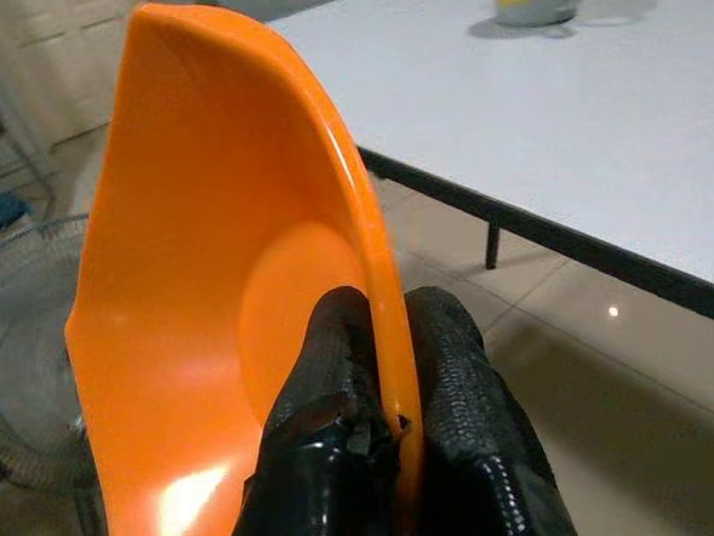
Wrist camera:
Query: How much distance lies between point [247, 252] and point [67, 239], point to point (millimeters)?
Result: 666 millimeters
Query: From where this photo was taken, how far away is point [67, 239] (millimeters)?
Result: 705 millimeters
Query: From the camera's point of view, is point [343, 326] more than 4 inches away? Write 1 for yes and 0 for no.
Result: 0
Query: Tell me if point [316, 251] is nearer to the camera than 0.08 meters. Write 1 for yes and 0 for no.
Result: 0
